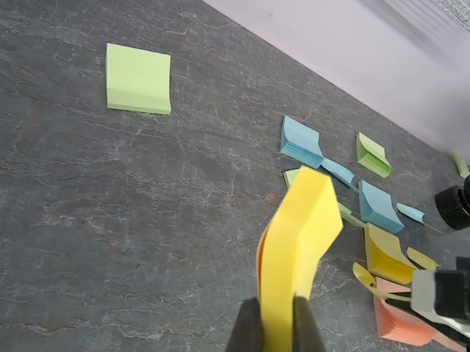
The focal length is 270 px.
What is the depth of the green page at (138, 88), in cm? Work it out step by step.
Physical span ≈ 7.7 cm
Opposite edges: (137, 111), (140, 49)
Apparent span = √((140 - 137)² + (111 - 49)²) = 62 px
Depth = focal length · physical span / apparent span = 270 · 7.7 / 62 = 33.5 cm
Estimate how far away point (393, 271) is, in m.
0.427
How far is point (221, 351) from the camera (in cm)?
27.5
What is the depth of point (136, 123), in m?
0.350
